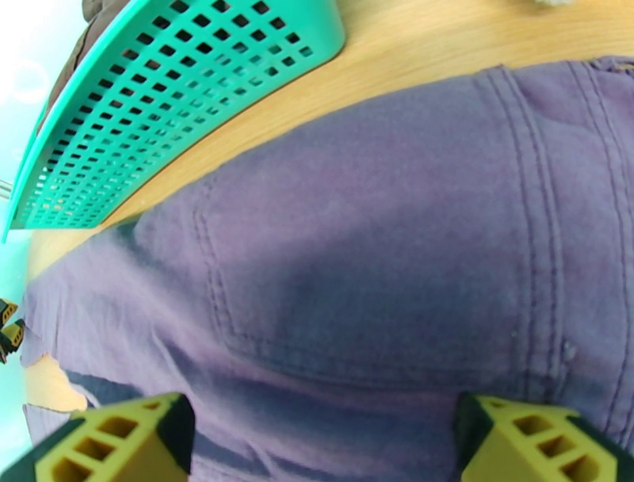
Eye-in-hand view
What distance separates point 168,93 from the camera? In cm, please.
13.8 centimetres

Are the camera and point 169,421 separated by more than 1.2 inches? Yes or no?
yes

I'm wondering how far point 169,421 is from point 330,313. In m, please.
0.075 metres

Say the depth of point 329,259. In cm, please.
13.6 centimetres

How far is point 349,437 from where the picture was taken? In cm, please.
11.5 centimetres

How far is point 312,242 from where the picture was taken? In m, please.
0.141 metres

